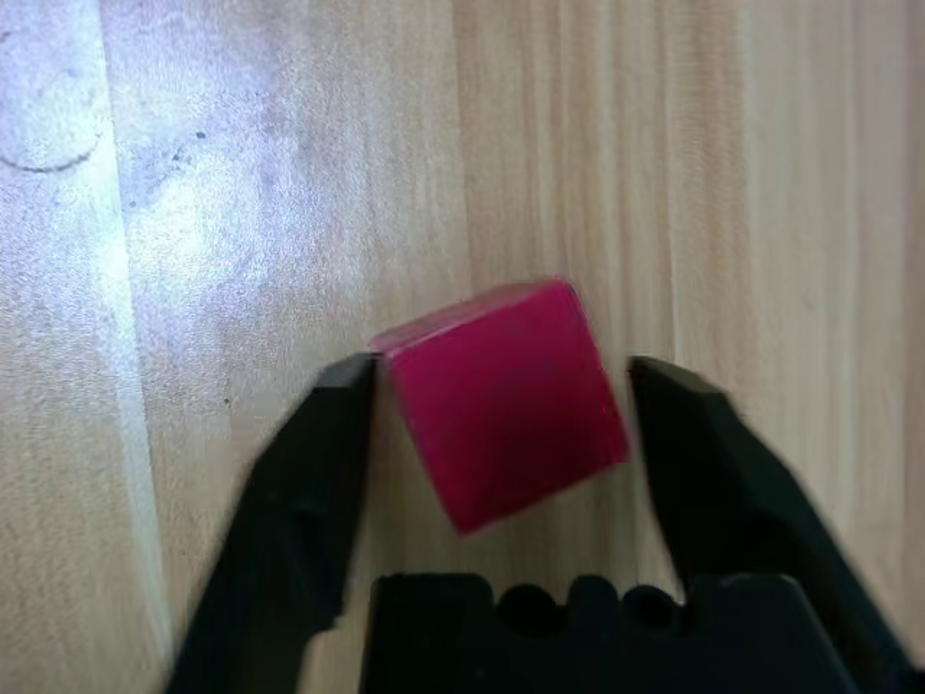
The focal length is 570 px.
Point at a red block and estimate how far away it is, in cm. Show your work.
Pixel: (509, 405)
Endpoints: (414, 438), (599, 356)
Apparent size = sqrt((599 - 414)^2 + (438 - 356)^2) = 202 px
Physical size ≈ 4.1 cm
Distance = focal length * physical size / apparent size = 570 * 4.1 / 202 = 11.6 cm
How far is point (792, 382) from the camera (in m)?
0.167
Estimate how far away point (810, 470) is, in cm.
16.9
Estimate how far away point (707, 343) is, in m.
0.161
